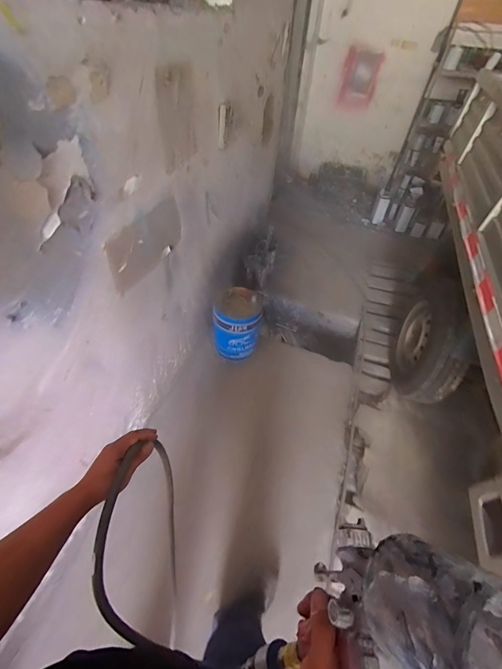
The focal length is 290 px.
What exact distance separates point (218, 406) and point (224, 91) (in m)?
1.445

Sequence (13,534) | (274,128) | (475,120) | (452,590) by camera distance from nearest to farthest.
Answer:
(452,590) < (13,534) < (475,120) < (274,128)

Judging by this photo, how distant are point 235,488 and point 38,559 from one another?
1020mm

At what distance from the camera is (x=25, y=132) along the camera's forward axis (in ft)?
1.762

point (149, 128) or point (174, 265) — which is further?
point (174, 265)

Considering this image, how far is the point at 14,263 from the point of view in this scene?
1.940 ft

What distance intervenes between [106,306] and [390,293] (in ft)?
6.291

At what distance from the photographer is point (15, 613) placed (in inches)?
13.45

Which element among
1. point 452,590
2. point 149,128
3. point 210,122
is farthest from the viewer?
point 210,122

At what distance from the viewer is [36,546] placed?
14.70 inches

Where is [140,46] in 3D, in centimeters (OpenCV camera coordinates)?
(-27.8, -72.8, 73.5)

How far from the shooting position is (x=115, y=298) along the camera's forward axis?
0.926 meters

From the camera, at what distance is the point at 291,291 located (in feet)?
7.197

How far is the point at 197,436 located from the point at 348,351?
3.862ft

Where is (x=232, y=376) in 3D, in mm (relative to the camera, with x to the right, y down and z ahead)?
(-106, 236, 1637)

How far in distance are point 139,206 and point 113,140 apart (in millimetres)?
196

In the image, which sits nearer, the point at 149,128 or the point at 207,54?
the point at 149,128

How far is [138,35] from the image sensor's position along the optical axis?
720mm

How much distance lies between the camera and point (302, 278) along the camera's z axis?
7.226 ft

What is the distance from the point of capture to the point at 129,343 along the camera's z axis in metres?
1.072

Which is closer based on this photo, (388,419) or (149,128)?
(149,128)

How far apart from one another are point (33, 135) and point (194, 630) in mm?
1400

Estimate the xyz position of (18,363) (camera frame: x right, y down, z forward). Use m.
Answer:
(-0.544, 0.068, 0.682)
